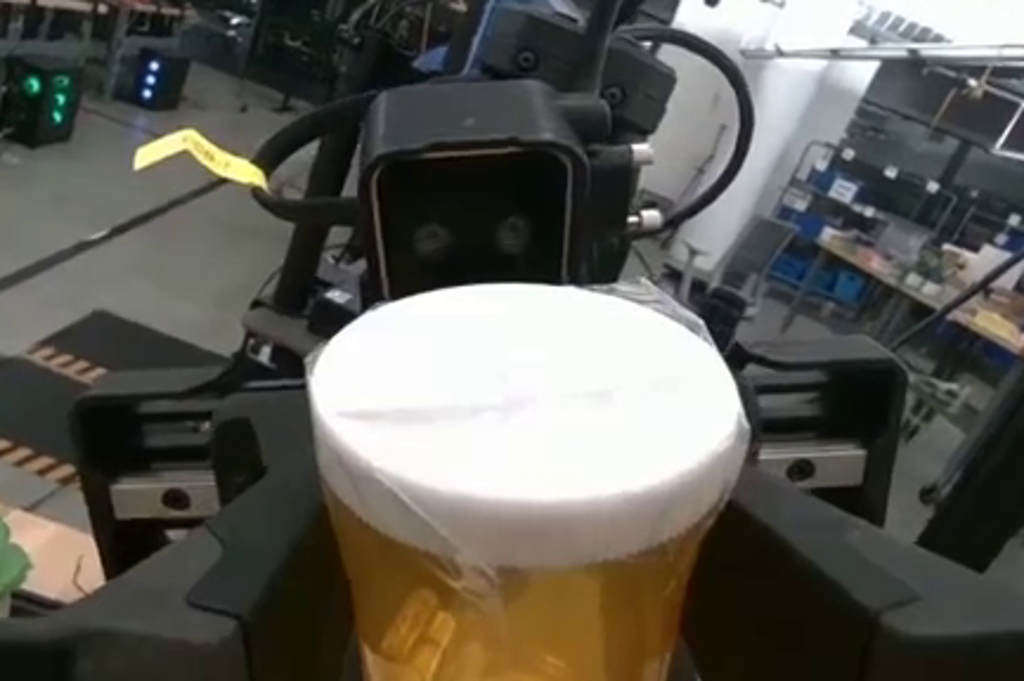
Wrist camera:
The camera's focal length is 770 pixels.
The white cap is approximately 42 millimetres in width.
